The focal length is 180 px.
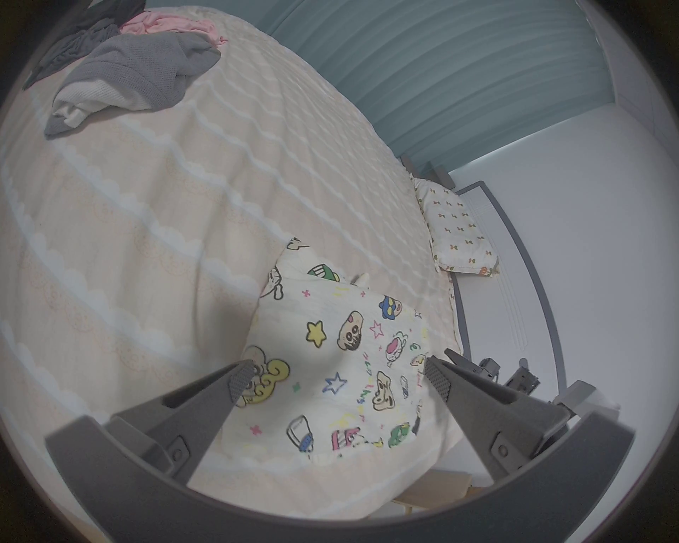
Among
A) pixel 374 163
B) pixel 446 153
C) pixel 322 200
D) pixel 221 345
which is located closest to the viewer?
pixel 221 345

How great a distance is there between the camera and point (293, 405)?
11.2 cm

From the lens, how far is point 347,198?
0.349 metres

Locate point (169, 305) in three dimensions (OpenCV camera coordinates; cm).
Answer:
(-12.5, 2.5, 10.6)

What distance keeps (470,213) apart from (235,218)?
4.325ft

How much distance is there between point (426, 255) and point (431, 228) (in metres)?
0.269

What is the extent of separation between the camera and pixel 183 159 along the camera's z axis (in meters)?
0.136

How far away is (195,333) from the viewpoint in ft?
0.375

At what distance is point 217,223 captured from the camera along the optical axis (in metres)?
0.152

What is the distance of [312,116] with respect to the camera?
0.385 m

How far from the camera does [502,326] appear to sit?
659mm

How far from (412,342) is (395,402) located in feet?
0.352

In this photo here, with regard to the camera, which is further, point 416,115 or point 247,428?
point 416,115

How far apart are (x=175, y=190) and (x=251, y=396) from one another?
186 mm

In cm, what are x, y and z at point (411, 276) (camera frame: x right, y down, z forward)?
(19.0, 1.2, 45.8)

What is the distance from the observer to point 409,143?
123.3cm

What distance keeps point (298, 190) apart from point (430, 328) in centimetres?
45.8

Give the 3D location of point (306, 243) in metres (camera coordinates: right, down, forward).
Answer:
(-0.040, -0.037, 0.233)

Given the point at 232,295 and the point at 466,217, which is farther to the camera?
the point at 466,217

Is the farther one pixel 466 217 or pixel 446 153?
pixel 446 153

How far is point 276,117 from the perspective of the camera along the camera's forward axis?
0.882 ft

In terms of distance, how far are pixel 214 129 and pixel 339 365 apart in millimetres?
314

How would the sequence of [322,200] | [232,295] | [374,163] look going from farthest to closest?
[374,163], [322,200], [232,295]
